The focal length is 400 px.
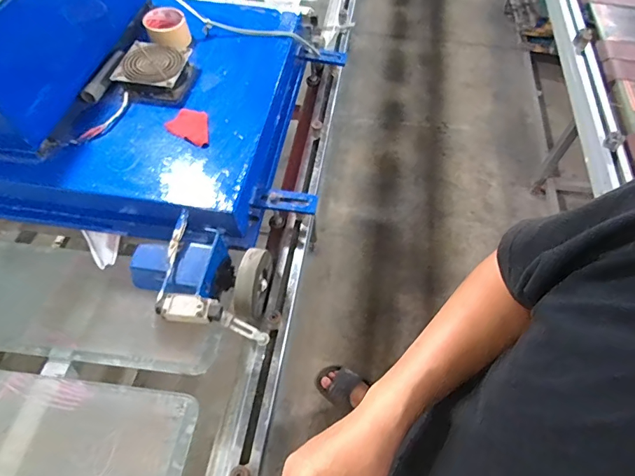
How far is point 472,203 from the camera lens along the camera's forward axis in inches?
71.75

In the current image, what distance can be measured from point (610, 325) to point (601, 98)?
1.136 m

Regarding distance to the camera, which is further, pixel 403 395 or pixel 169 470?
pixel 169 470

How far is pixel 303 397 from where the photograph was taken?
58.01 inches

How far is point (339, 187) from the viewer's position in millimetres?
1978

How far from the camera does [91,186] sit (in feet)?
2.320

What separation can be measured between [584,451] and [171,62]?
0.896m

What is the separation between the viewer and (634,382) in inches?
7.07

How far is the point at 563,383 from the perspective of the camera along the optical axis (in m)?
0.216

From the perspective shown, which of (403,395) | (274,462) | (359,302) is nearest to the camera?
(403,395)

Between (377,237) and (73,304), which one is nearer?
(73,304)

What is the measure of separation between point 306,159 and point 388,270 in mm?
876

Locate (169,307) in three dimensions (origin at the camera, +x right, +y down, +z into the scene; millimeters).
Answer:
(-205, 98, 581)

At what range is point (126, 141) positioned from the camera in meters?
0.767

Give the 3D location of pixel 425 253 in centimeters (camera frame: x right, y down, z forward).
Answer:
(46.8, 6.5, 167.8)

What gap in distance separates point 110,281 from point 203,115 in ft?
1.176

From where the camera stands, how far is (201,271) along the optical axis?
0.665 metres

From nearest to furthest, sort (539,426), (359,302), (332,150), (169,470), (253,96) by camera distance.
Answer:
(539,426) → (169,470) → (253,96) → (359,302) → (332,150)

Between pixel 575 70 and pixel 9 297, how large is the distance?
1.491 m

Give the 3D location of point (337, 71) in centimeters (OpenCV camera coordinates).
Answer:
(5.5, -44.6, 106.2)

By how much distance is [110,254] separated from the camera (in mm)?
811

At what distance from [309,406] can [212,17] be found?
1257 mm

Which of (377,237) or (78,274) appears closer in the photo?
(78,274)
